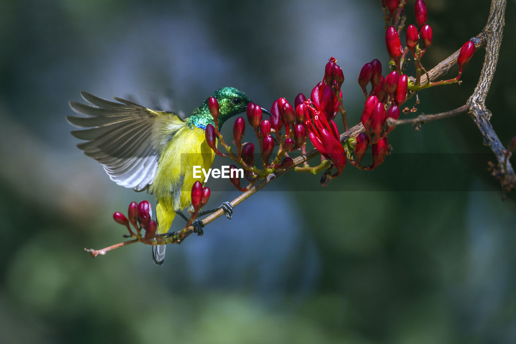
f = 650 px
How far back from the lens is the sunbird?
A. 16.1 inches
B. 11.2 inches
Answer: B
Which is farther from the spot the photo was taken from, pixel (x=149, y=148) or pixel (x=478, y=111)?
A. pixel (x=149, y=148)
B. pixel (x=478, y=111)
Answer: A
Can you measure the sunbird seen at (x=153, y=149) to pixel (x=313, y=111)?
A. 3.8 inches
B. 8.2 inches
C. 18.0 inches
D. 39.4 inches
Answer: A
